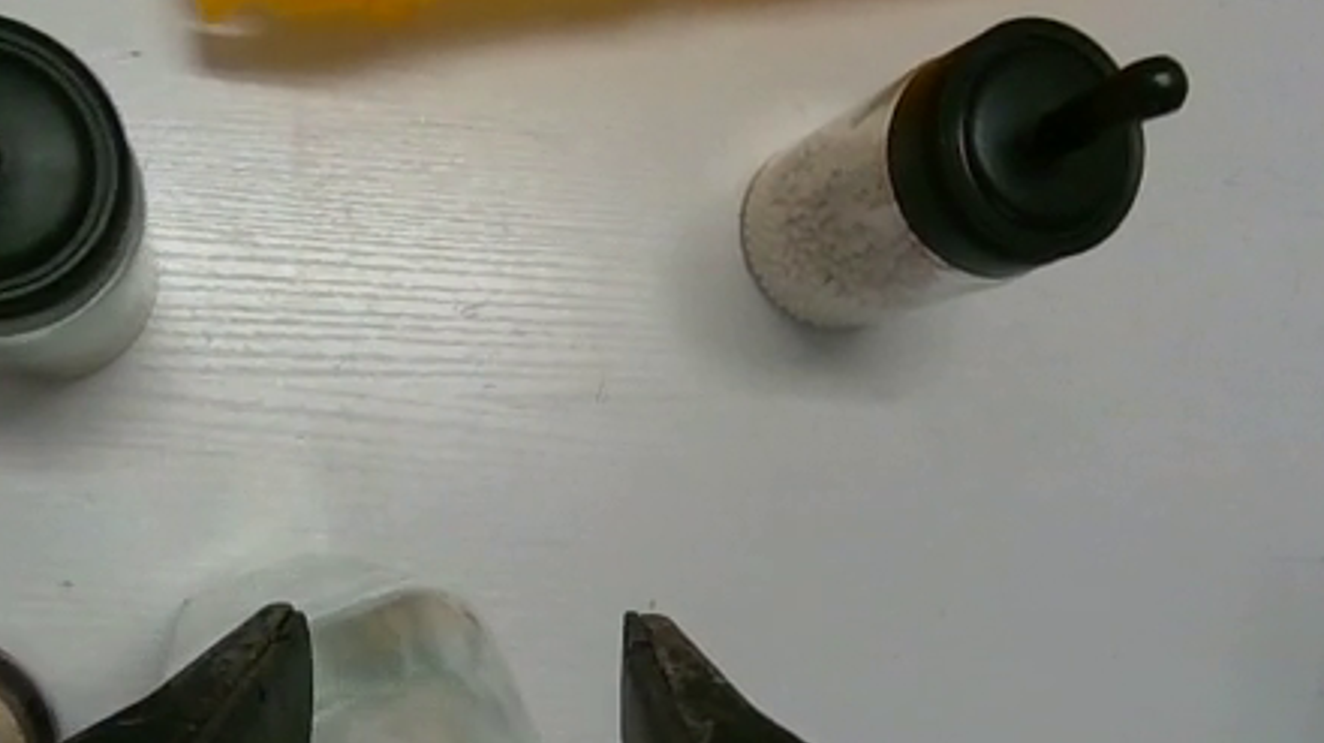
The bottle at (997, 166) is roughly 5.9 centimeters across.
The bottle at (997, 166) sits 28.9 centimeters from the camera.
